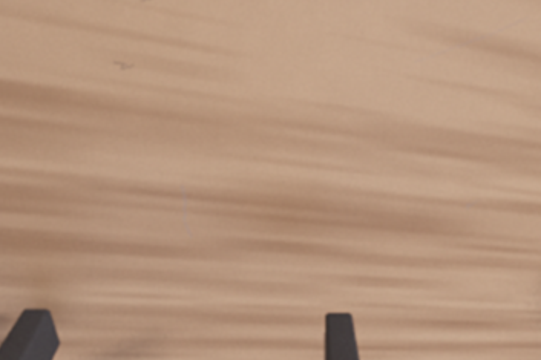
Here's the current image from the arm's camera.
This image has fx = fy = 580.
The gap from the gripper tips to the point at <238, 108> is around 4 cm.
